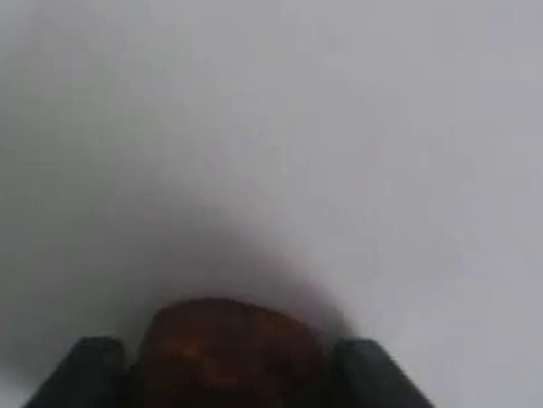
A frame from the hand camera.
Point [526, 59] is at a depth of 116 millimeters.
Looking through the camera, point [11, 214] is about 128 millimeters away.
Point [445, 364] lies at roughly 126 millimeters from the camera.
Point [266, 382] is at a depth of 113 millimeters.
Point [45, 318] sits 131 millimeters from the camera.
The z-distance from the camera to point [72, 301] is 130 millimeters.
